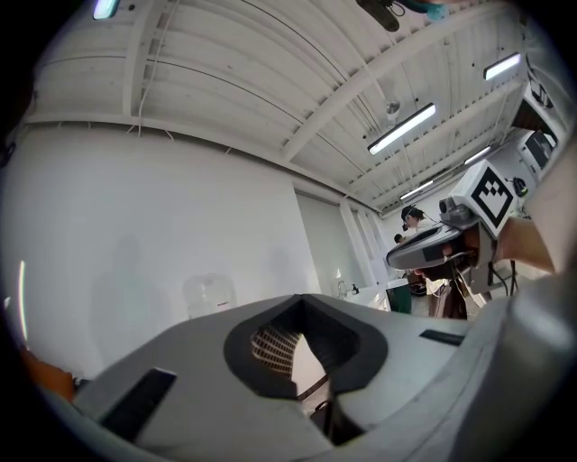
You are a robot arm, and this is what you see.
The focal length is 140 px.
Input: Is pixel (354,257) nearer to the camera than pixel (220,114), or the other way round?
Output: pixel (220,114)
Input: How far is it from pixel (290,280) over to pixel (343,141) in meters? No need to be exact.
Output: 2.0 metres
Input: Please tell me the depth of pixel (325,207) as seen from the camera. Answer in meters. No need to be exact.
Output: 2.7 metres
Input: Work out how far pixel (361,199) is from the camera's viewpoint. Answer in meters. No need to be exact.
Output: 3.5 metres
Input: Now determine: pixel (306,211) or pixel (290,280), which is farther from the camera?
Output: pixel (306,211)
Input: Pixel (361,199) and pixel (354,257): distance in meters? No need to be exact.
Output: 1.7 metres
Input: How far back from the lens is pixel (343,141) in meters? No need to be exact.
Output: 1.8 metres
